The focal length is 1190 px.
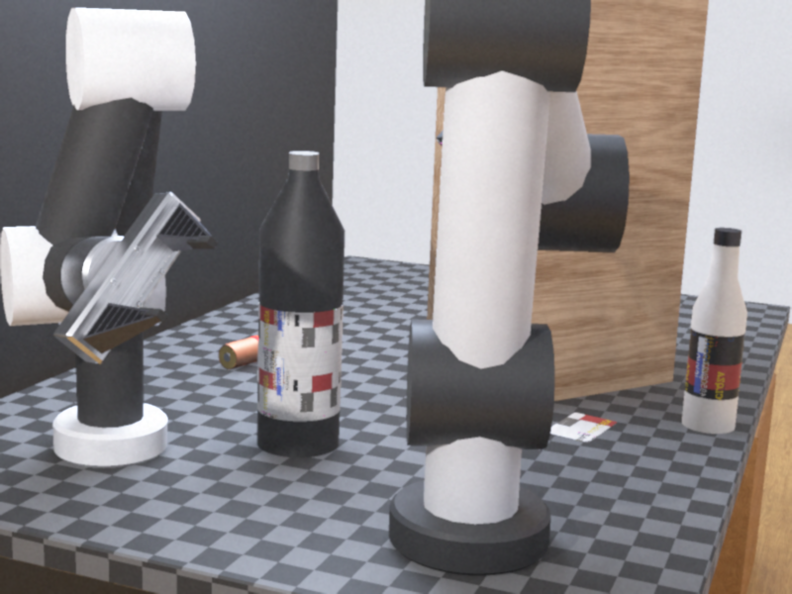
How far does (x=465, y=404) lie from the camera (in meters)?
0.97

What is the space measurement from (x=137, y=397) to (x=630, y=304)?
627mm

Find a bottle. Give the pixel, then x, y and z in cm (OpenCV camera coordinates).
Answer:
(717, 342), at (36.1, 5.1, 133.6)

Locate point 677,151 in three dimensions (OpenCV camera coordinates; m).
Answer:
(0.348, -0.179, 1.472)

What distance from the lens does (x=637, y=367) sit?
1.52 meters

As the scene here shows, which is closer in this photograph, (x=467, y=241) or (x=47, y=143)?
(x=467, y=241)

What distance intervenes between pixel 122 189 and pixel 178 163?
2.332ft

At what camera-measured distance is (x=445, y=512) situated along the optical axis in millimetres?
1010

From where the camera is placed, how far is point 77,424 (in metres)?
1.21

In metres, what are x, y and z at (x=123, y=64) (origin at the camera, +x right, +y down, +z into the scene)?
(-0.231, -0.197, 1.008)

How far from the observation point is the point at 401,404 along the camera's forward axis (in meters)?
1.42

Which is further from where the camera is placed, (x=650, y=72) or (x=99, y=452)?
(x=650, y=72)

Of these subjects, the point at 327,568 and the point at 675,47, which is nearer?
the point at 327,568

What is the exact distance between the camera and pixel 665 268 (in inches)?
59.23

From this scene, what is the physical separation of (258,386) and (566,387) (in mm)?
414

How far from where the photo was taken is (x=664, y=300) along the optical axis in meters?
1.52

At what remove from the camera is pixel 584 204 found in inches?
40.85

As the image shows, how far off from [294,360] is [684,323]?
861 mm
